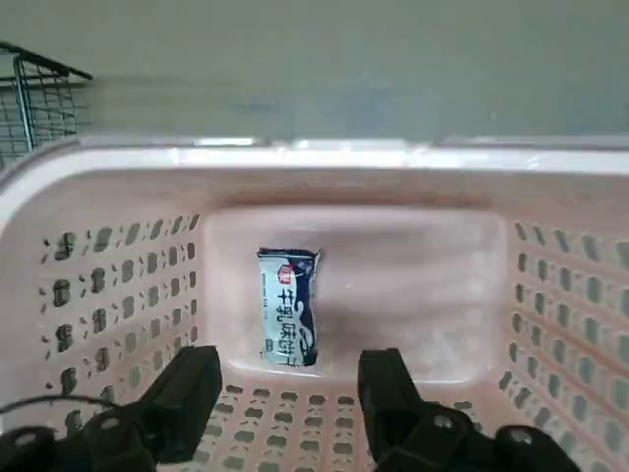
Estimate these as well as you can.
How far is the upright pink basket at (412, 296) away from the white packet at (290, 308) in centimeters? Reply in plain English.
My estimate is 9.5 centimetres.
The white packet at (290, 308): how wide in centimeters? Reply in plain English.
Looks like 3.7 centimetres.
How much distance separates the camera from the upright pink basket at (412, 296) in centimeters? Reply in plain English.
Roughly 29.6 centimetres.
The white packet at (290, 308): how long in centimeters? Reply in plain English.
8.8 centimetres or so.
